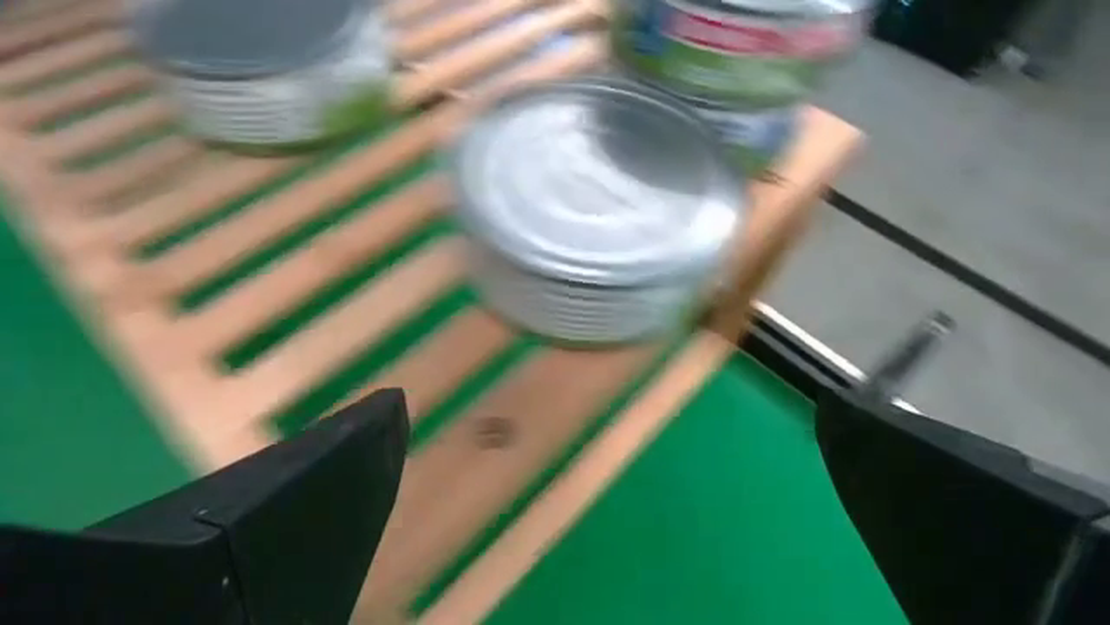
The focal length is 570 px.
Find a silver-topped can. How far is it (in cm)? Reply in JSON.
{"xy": [599, 188], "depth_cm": 15.6}
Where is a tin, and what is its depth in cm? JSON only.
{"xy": [271, 66], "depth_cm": 17.7}
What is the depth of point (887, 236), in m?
1.543
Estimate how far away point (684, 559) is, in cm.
29.8
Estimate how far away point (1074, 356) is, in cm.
136.1
